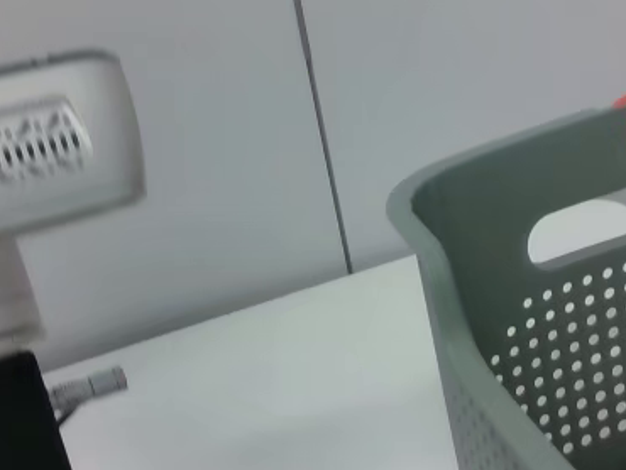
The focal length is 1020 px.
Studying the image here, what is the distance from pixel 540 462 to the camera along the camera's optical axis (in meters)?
0.294

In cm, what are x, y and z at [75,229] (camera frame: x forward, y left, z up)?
(70.1, 16.3, 0.4)

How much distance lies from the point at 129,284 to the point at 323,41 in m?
0.219

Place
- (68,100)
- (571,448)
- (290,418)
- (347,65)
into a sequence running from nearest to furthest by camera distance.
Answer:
(68,100), (571,448), (290,418), (347,65)

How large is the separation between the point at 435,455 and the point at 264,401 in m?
0.127

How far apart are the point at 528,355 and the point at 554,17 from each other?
0.355m

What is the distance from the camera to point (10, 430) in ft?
1.109

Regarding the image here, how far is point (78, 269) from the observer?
713 mm

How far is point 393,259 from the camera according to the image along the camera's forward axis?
2.555 feet

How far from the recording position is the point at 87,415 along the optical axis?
0.659 meters

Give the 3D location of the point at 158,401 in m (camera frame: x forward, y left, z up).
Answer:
(0.655, 0.100, -0.107)

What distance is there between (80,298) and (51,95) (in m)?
0.427

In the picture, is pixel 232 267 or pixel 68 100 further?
pixel 232 267

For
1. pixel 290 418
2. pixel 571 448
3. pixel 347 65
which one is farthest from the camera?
pixel 347 65

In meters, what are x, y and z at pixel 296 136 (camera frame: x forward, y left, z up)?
(0.720, 0.011, 0.069)

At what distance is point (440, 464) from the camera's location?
21.26 inches

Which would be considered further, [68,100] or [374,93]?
[374,93]

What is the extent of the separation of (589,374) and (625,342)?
0.073 feet

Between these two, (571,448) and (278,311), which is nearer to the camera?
(571,448)

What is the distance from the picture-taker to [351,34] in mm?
704

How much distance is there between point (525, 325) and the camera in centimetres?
45.8

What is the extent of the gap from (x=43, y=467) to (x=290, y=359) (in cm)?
33.7

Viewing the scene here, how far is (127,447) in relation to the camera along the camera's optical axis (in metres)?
0.615
